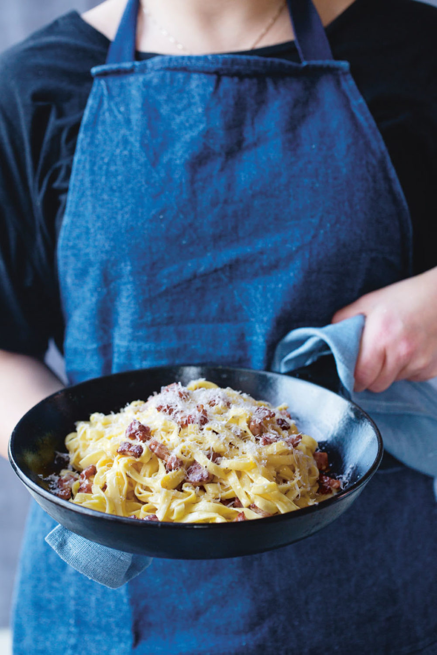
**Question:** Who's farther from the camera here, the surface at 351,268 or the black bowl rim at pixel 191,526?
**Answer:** the surface at 351,268

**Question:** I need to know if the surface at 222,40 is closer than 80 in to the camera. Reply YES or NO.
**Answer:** YES

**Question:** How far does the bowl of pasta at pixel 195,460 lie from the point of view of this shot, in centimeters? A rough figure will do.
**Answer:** 65 cm

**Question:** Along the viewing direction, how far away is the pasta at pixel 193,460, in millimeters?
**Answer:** 649 mm

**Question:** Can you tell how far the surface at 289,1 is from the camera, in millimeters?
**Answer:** 823 mm

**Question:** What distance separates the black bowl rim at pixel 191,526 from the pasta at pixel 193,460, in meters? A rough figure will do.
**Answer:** 0.11 m

